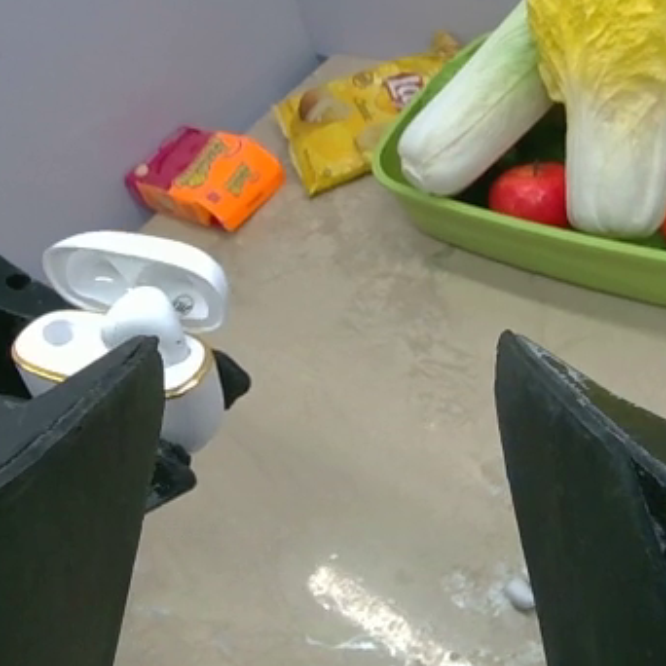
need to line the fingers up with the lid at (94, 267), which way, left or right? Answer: left
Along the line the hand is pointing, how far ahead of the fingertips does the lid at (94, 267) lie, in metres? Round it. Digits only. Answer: 0.04
